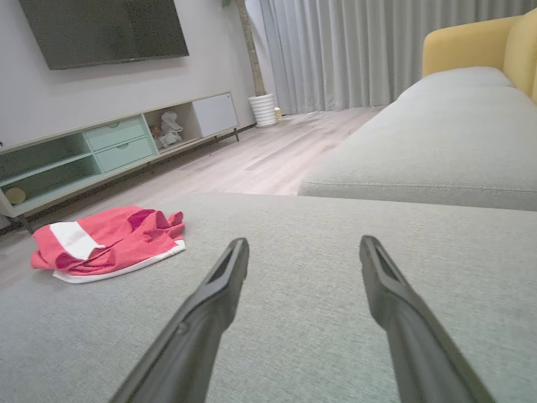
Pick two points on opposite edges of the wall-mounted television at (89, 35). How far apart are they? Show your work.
Real span: about 116.9 cm
Endpoints: (33, 35), (183, 35)
Apparent span = 183 - 33 = 150 px
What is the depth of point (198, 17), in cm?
269.4
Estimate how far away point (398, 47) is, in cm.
307.3
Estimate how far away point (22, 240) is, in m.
1.508
